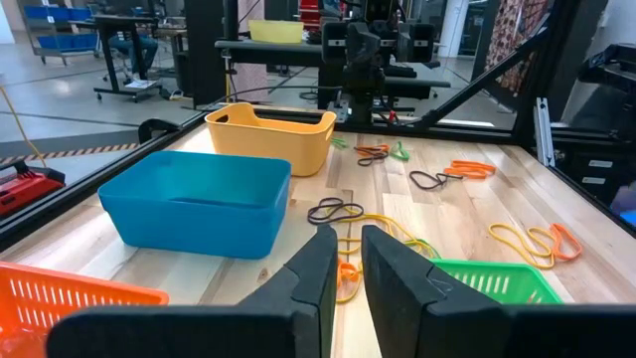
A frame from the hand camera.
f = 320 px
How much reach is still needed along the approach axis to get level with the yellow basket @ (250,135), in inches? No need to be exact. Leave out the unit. 15
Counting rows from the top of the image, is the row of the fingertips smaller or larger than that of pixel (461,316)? Smaller.
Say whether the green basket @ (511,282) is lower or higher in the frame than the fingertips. Lower.
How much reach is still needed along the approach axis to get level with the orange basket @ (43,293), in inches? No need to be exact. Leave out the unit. 4
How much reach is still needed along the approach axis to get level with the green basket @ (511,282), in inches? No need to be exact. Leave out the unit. 5
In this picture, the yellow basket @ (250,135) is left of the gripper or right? left
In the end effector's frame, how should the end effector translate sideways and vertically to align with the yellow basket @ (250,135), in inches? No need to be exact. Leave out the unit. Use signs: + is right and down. -5, 2
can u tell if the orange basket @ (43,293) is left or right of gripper left
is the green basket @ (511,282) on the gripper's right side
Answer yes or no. Yes.
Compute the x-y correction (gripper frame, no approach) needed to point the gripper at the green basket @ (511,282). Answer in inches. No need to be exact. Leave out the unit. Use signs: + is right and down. 6, 4
